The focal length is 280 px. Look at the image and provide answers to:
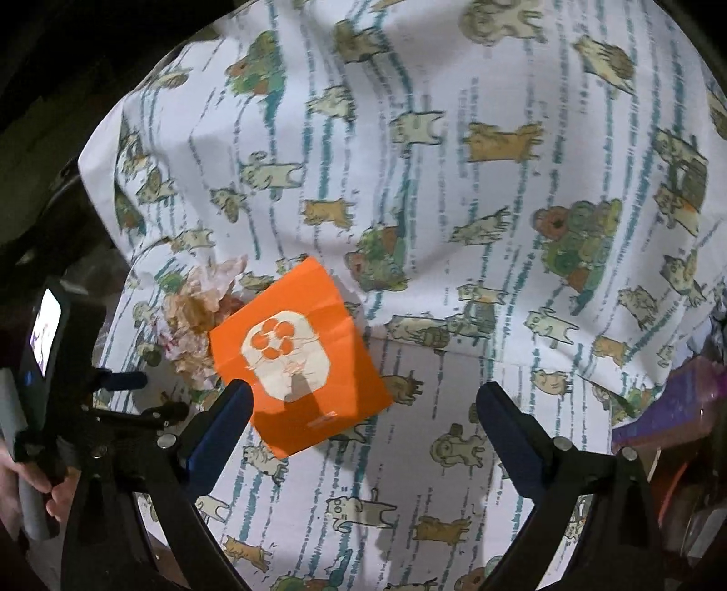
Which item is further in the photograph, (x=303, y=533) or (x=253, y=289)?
(x=253, y=289)

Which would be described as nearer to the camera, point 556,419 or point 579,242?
point 579,242

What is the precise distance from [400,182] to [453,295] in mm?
106

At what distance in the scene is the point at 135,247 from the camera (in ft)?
0.846

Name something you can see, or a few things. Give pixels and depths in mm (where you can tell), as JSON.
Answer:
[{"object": "wrapper", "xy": [200, 314], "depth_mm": 169}, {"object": "purple bottle", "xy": [672, 405]}, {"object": "orange packet", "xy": [296, 359], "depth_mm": 162}]

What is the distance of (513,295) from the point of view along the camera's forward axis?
0.208 metres

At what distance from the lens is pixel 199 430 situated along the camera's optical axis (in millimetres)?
73

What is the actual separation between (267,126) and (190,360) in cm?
18.9

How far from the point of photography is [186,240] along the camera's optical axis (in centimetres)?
25.8

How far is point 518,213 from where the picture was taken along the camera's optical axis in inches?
5.60

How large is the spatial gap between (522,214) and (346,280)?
15.8 centimetres

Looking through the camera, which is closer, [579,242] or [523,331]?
[579,242]

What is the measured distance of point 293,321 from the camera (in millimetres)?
160

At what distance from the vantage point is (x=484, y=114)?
0.102 m

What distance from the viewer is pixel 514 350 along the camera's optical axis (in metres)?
0.212

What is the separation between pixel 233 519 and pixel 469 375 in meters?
0.233

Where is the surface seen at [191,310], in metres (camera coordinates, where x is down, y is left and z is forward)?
(0.005, 0.116, 0.164)

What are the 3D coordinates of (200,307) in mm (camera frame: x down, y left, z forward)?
(3, 111, 169)
